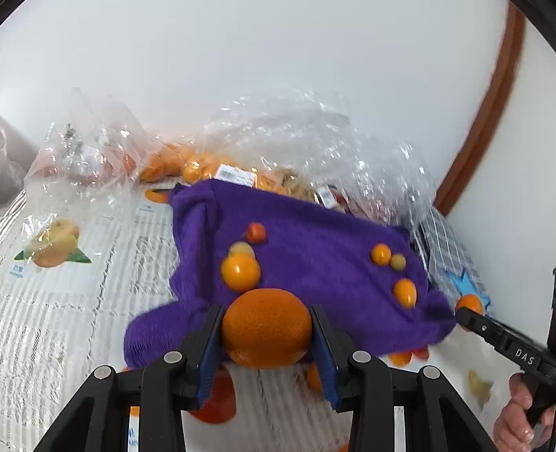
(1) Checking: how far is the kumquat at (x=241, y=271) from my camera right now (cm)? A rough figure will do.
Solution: 19 centimetres.
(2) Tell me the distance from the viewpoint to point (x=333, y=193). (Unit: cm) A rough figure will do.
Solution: About 41 centimetres from the camera.
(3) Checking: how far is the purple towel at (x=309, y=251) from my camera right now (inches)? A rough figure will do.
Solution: 12 inches.
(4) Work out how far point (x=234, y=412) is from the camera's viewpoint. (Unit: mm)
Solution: I'd estimate 122 millimetres.
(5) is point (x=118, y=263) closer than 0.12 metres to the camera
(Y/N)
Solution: N.
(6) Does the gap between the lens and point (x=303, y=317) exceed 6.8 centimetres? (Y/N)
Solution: Y.
